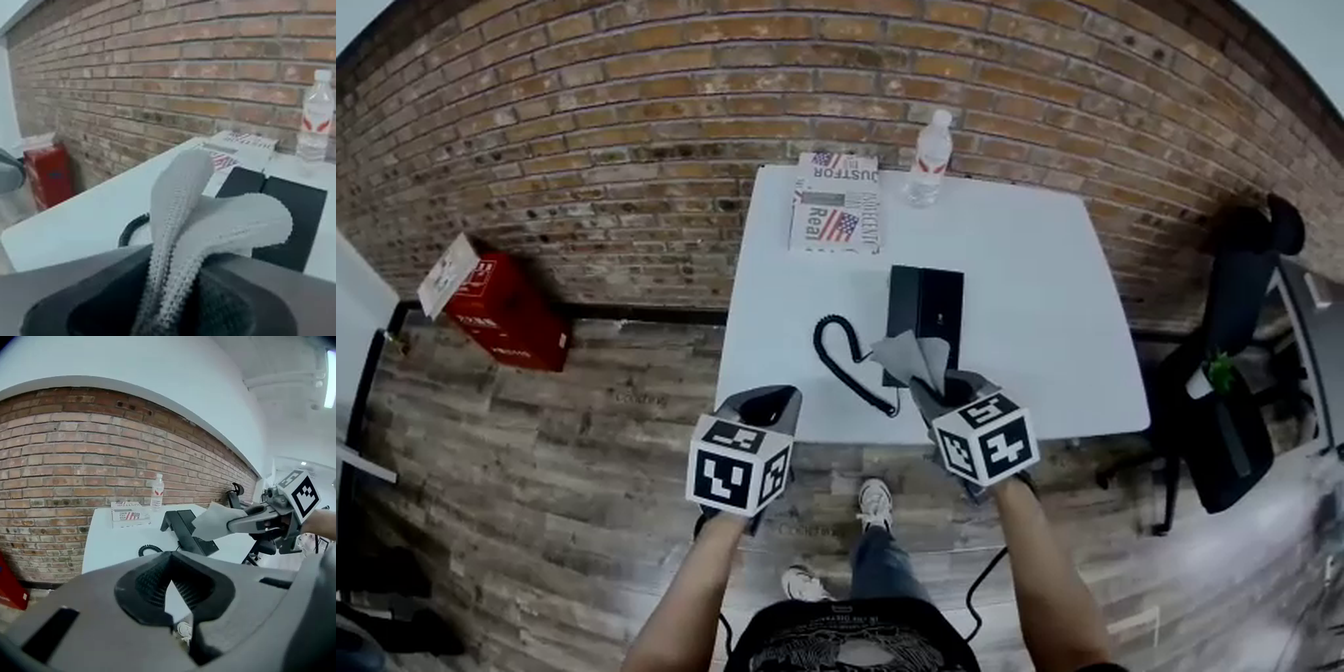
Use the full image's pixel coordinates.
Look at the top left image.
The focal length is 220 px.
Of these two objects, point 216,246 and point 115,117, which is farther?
point 115,117

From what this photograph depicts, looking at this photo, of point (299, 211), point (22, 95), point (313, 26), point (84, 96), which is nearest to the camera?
point (299, 211)

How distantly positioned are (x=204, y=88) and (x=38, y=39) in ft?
4.504

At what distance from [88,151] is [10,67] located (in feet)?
5.230

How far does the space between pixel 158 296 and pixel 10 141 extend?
2808mm

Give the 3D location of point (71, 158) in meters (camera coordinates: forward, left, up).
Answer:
(1.428, 0.655, 0.059)

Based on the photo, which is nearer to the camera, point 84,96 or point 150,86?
point 150,86

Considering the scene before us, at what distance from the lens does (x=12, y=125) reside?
2155 mm

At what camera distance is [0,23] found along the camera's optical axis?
4.374 ft

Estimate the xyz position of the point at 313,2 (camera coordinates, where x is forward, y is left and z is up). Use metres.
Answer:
(0.376, -0.353, 0.383)

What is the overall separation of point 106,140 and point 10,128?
1.850 m

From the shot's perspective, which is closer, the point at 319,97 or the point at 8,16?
the point at 319,97

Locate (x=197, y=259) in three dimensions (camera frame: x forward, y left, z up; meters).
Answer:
(0.083, -0.011, -0.036)

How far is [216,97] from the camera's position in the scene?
0.640m

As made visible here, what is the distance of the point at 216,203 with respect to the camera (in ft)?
0.367

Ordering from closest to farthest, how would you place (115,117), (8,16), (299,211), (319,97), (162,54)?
1. (299,211)
2. (319,97)
3. (162,54)
4. (115,117)
5. (8,16)

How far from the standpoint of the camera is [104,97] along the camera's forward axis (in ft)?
3.237

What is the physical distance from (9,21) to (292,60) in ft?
6.392

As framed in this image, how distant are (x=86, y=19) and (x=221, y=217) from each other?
3.783ft

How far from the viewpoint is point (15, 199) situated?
66.85 inches

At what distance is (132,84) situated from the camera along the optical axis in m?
0.835

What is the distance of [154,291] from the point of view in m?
0.083

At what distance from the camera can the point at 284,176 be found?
1.505 feet
